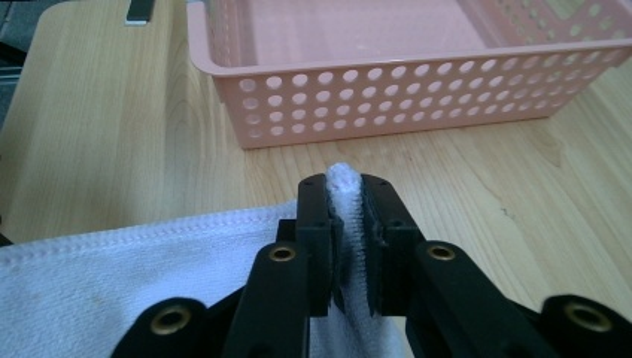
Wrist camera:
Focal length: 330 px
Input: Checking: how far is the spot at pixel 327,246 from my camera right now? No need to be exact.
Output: About 7 cm.
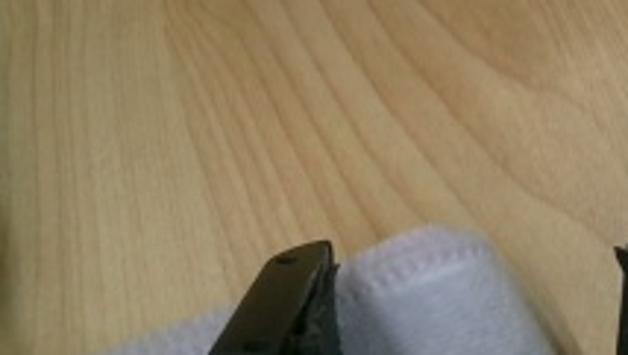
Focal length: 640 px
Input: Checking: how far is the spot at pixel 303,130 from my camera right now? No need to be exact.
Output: About 15 cm.
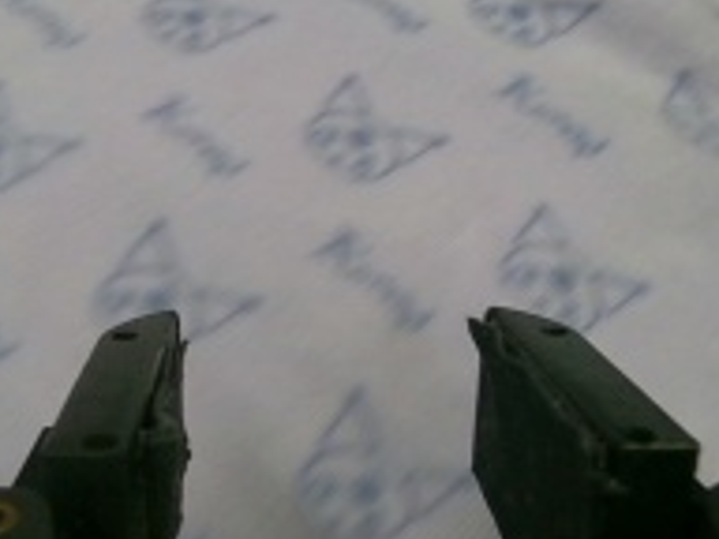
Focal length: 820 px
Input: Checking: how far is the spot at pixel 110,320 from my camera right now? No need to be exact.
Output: About 16 cm.
